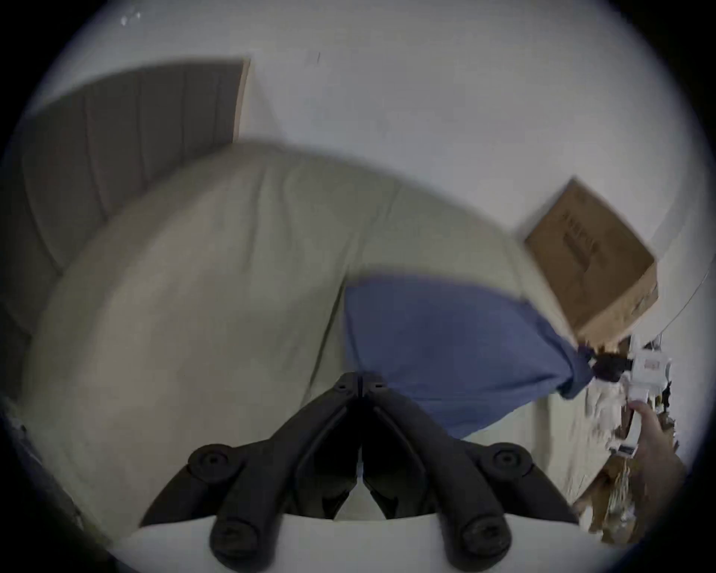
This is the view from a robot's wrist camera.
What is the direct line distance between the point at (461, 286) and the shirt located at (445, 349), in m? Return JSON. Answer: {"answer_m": 0.157}
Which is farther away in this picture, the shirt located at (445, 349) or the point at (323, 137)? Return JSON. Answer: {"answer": "point at (323, 137)"}
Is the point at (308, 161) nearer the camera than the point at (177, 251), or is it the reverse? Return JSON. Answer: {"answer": "point at (177, 251)"}
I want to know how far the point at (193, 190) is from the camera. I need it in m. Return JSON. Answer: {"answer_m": 0.326}
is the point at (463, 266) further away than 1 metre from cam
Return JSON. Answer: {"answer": false}
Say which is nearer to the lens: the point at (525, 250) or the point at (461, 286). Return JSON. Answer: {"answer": "point at (461, 286)"}
